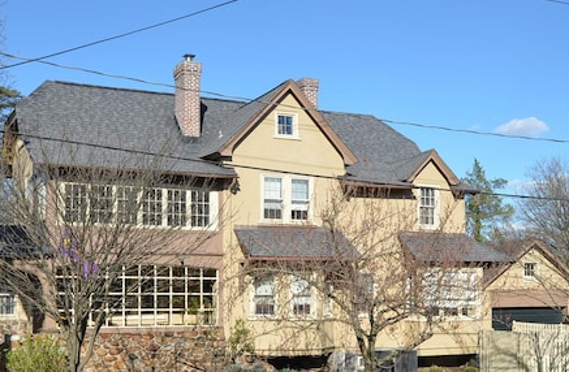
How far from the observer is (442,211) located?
32417 mm

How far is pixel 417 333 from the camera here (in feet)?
97.1

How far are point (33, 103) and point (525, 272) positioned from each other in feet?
74.9

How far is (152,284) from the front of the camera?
27917mm

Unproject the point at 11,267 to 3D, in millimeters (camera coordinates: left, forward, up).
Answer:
(5731, 18676, -1706)

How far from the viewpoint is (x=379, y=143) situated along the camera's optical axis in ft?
115

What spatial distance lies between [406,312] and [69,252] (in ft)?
25.3

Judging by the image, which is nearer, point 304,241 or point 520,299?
point 304,241

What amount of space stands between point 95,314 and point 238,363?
4.97 m

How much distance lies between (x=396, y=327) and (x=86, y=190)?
1470 cm

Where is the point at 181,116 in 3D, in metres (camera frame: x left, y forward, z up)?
(3.63, 31.19, 2.46)

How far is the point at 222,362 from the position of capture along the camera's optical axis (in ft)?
90.4

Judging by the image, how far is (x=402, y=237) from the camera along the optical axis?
903 inches

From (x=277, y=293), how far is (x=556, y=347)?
391 inches

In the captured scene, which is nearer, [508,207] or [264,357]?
[264,357]

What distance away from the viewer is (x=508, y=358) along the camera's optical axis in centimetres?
2919

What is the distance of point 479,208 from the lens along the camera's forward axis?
2620 inches

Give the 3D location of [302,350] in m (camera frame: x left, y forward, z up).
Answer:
(-0.59, 28.55, -5.34)

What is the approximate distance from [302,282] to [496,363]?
7866mm

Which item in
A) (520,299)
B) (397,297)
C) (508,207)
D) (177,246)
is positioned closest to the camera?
(397,297)

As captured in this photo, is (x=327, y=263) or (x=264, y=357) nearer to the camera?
(x=327, y=263)

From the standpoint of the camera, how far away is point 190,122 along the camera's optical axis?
3109 centimetres

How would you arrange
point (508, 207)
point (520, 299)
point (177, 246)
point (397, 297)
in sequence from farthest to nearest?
point (508, 207)
point (520, 299)
point (177, 246)
point (397, 297)
